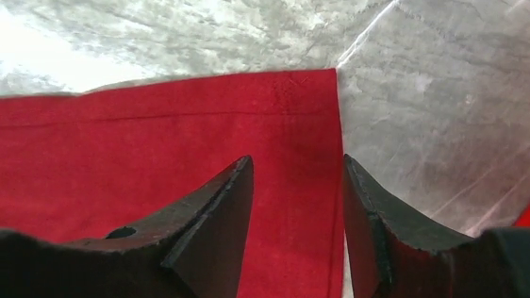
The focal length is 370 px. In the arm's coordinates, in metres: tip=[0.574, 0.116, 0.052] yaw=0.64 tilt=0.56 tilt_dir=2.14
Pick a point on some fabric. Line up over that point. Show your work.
Fabric: pixel (91, 162)
Spot straight below the gripper: (296, 138)
Offset right in the picture ~ -0.099 m
Offset up in the picture ~ -0.010 m
Picture right, in the arm's axes = (cos(yaw), sin(yaw)) = (cos(0.64), sin(0.64)) = (0.802, 0.597)
Picture up, in the arm's axes = (-sin(yaw), cos(yaw)) = (-0.597, 0.802)
Move = offset right * picture right + offset up * picture up = -0.099 * (0.802, 0.597) + (-0.010) * (-0.597, 0.802) = (-0.073, -0.067) m
Goal = tip + move = (0.574, 0.116) + (-0.073, -0.067) = (0.501, 0.049) m
Distance to move = sqrt((-0.073)**2 + (-0.067)**2) = 0.099 m
Lined up before the move (within 0.02 m)? 0.099 >= 0.02, so no
